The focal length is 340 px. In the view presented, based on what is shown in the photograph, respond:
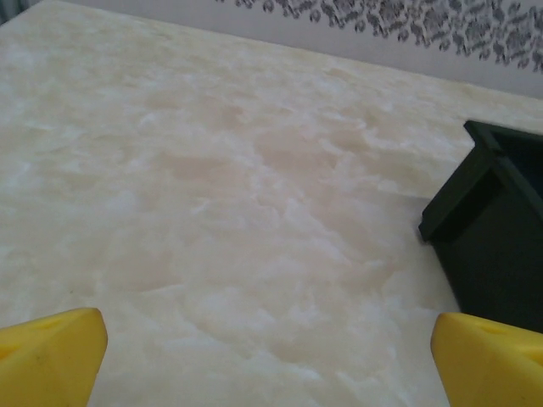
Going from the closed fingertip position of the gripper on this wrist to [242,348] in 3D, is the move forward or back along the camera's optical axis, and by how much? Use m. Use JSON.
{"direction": "forward", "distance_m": 0.068}

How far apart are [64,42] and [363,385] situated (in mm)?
397

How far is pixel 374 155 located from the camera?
0.984 feet

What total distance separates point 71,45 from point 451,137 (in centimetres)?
40.5

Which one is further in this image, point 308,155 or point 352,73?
point 352,73

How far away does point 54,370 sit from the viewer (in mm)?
74

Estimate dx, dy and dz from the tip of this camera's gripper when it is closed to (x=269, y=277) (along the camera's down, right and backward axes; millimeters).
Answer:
(7, 1, -99)

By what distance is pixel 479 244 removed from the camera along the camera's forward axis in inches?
7.35

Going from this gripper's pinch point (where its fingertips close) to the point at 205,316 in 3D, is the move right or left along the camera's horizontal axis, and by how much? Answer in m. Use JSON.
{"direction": "left", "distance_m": 0.031}

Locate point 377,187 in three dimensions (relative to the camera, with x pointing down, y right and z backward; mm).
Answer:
(-15, 90, -269)

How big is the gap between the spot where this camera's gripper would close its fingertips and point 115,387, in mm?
91

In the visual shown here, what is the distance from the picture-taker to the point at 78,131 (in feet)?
0.81

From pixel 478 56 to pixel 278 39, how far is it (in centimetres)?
27.4

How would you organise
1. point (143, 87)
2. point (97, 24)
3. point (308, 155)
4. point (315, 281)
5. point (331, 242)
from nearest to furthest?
point (315, 281)
point (331, 242)
point (308, 155)
point (143, 87)
point (97, 24)

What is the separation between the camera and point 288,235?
217mm

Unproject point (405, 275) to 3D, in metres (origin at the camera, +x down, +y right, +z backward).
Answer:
(0.044, 0.089, -0.212)

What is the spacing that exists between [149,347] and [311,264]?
0.330ft

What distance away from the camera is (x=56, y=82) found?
0.936ft

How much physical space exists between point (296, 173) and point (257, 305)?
0.12 meters

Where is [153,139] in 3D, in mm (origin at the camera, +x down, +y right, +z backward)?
(-52, -86, -258)

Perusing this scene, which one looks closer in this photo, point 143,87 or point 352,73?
point 143,87

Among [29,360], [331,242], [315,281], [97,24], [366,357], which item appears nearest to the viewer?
[29,360]

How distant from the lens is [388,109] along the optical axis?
1.211ft

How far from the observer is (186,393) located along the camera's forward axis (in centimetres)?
14.4

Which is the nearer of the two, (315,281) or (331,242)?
(315,281)

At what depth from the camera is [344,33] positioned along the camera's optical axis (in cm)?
42.9

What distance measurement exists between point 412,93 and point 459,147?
0.11 metres
